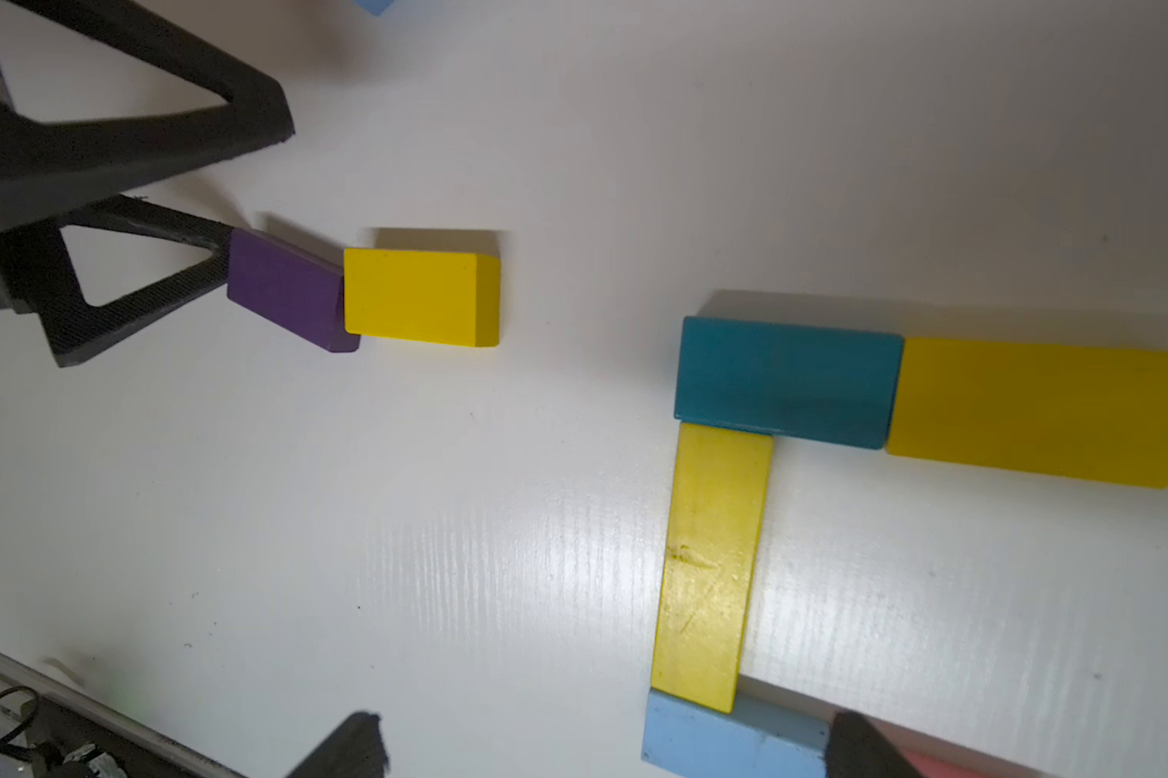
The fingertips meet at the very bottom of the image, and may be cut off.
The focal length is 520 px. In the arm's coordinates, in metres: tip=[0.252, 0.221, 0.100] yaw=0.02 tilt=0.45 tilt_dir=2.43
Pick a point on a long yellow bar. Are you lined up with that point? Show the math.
Long yellow bar: at (712, 564)
Going straight down, the gripper lands at: (685, 577)
Gap right in the image ≈ 0.008 m
Gap up in the image ≈ 0.006 m
Image right, in the arm's axes = (cos(yaw), sin(yaw)) = (cos(0.02), sin(0.02)) = (1.000, 0.020)
Image up, in the arm's axes = (-sin(yaw), cos(yaw)) = (-0.020, 1.000)
Move = gap right × image right + gap up × image up = 0.008 × (1.000, 0.020) + 0.006 × (-0.020, 1.000) = (0.008, 0.006) m
Target = tip + move = (0.252, 0.221) + (0.008, 0.006) = (0.260, 0.227) m
Distance to move = √(0.008² + 0.006²) = 0.010 m
Lined up (within 0.02 m)? 0.010 < 0.02, so yes
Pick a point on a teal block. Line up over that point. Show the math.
Teal block: at (789, 379)
Going straight down, the gripper lands at: (685, 577)
Gap right in the image ≈ 0.028 m
Gap up in the image ≈ 0.061 m
Image right, in the arm's axes = (cos(yaw), sin(yaw)) = (cos(0.02), sin(0.02)) = (1.000, 0.020)
Image up, in the arm's axes = (-sin(yaw), cos(yaw)) = (-0.020, 1.000)
Move = gap right × image right + gap up × image up = 0.028 × (1.000, 0.020) + 0.061 × (-0.020, 1.000) = (0.027, 0.062) m
Target = tip + move = (0.252, 0.221) + (0.027, 0.062) = (0.279, 0.283) m
Distance to move = √(0.027² + 0.062²) = 0.068 m
Lined up to begin with (within 0.02 m)? 0.068 ≥ 0.02, so no
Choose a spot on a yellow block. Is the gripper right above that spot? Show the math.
Yellow block: at (1044, 410)
Going straight down, the gripper lands at: (685, 577)
Gap right in the image ≈ 0.089 m
Gap up in the image ≈ 0.055 m
Image right, in the arm's axes = (cos(yaw), sin(yaw)) = (cos(0.02), sin(0.02)) = (1.000, 0.020)
Image up, in the arm's axes = (-sin(yaw), cos(yaw)) = (-0.020, 1.000)
Move = gap right × image right + gap up × image up = 0.089 × (1.000, 0.020) + 0.055 × (-0.020, 1.000) = (0.088, 0.057) m
Target = tip + move = (0.252, 0.221) + (0.088, 0.057) = (0.340, 0.278) m
Distance to move = √(0.088² + 0.057²) = 0.105 m
Lined up (within 0.02 m)? 0.105 ≥ 0.02, so no
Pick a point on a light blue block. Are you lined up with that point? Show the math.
Light blue block: at (731, 757)
Going straight down, the gripper lands at: (685, 577)
Gap right in the image ≈ 0.018 m
Gap up in the image ≈ -0.056 m
Image right, in the arm's axes = (cos(yaw), sin(yaw)) = (cos(0.02), sin(0.02)) = (1.000, 0.020)
Image up, in the arm's axes = (-sin(yaw), cos(yaw)) = (-0.020, 1.000)
Move = gap right × image right + gap up × image up = 0.018 × (1.000, 0.020) + (-0.056) × (-0.020, 1.000) = (0.019, -0.056) m
Target = tip + move = (0.252, 0.221) + (0.019, -0.056) = (0.271, 0.165) m
Distance to move = √(0.019² + (-0.056)²) = 0.059 m
Lined up (within 0.02 m)? 0.059 ≥ 0.02, so no
